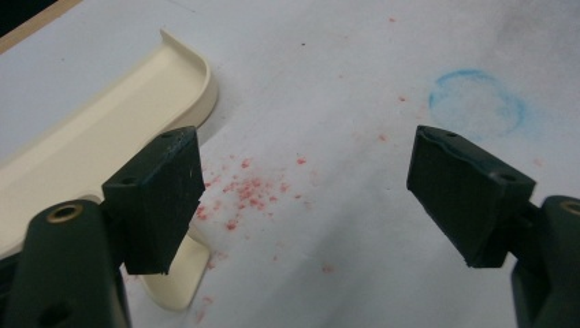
[request] Need depth of the spot at pixel <223, 205> from the camera.
1) 26 centimetres
2) 16 centimetres
[reply] 2)
[request] How far into the scene is the spot at pixel <231, 84>, counting from the camera?
1) 21 centimetres
2) 44 centimetres
3) 10 centimetres
4) 95 centimetres
[reply] 1)
[request] Looking at this photo, what's the depth of the spot at pixel <532, 286>?
1) 7 centimetres
2) 14 centimetres
[reply] 1)
[request] Quick one: the spot at pixel <263, 66> nearer the lens than the spot at pixel <490, 97>?
1) Yes
2) No
[reply] 2)
[request] I want to know how far the spot at pixel <223, 205> is from the spot at pixel <263, 66>.
1) 45 centimetres
2) 94 centimetres
3) 11 centimetres
4) 22 centimetres
[reply] 3)
[request] Estimate the depth separation of the spot at pixel <127, 92> relative to the spot at pixel <89, 219>.
1) 16 centimetres
2) 8 centimetres
3) 11 centimetres
[reply] 1)
